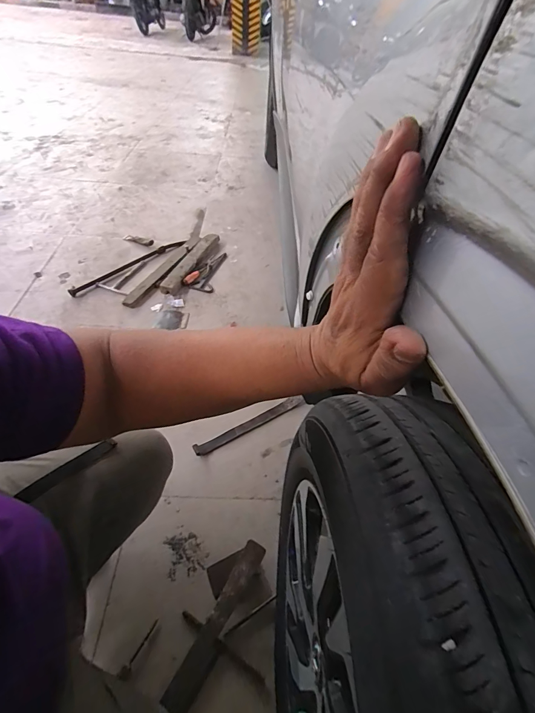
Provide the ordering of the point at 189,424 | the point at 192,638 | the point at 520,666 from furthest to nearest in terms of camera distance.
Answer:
the point at 189,424 → the point at 192,638 → the point at 520,666

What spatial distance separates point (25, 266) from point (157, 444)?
1.22 m

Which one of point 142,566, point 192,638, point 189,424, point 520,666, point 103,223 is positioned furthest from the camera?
point 103,223

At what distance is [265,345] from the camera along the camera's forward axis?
0.973ft

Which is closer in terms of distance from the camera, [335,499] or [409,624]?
[409,624]

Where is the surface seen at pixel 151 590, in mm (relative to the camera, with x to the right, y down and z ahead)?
(-244, 493, 751)

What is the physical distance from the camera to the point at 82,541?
0.51m

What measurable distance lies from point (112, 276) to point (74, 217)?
0.55 m

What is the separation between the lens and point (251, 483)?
0.92 meters

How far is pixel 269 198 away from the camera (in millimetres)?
1912

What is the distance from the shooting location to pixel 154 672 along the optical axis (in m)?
0.65

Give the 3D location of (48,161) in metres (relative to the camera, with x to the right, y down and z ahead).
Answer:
(-1.284, -1.142, 2.093)

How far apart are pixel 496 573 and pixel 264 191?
205.6 cm

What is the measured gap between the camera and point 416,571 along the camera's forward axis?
233 millimetres

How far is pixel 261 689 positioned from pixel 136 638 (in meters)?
0.26

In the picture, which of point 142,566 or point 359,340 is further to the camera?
point 142,566

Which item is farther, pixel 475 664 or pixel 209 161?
pixel 209 161

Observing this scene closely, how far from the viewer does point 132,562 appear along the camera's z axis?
78.6 cm

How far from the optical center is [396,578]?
0.773ft

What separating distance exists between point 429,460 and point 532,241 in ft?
0.77

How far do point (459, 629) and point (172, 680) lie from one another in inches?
26.46

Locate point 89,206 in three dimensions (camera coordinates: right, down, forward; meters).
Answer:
(-0.896, -0.753, 1.792)

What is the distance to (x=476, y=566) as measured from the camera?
227mm
